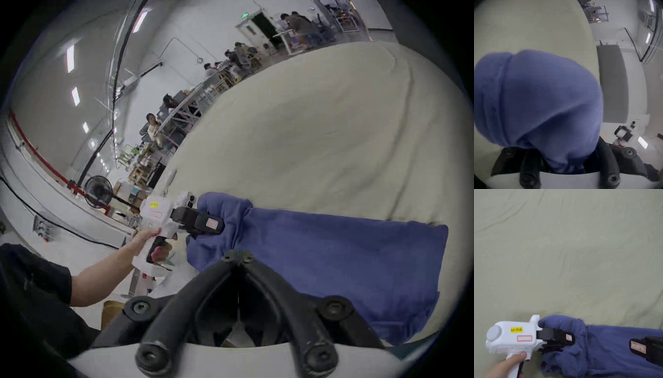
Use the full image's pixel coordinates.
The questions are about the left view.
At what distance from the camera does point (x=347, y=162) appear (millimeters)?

around 195 millimeters

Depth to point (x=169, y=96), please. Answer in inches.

around 91 inches

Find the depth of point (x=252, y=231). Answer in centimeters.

around 25 centimeters

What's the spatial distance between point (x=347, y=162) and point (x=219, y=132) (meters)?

around 0.57 meters

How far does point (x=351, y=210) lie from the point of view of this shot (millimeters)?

around 161 millimeters

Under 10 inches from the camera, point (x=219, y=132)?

nope

